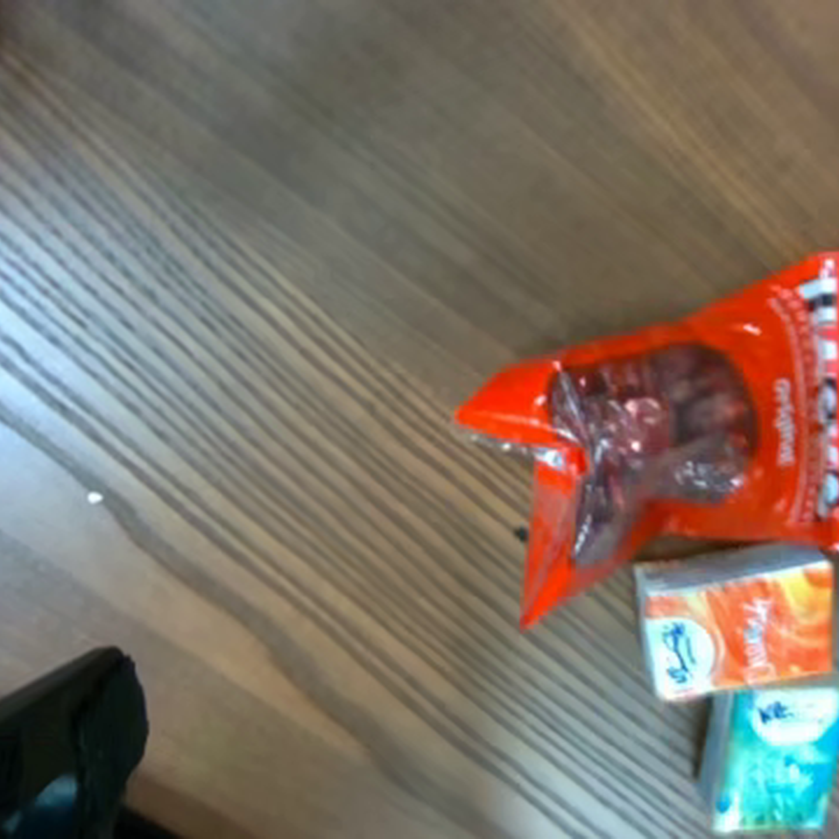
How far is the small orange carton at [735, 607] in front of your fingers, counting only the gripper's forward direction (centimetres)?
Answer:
15.5 cm
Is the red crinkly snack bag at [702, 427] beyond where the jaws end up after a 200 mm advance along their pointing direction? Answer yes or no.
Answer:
no
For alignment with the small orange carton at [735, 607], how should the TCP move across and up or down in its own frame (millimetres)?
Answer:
right by 82 mm, then down by 116 mm
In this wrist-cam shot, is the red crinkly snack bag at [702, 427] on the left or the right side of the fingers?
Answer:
right
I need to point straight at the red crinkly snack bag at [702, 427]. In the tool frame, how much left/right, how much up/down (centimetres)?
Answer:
right by 6.0 cm, then down by 3.7 cm
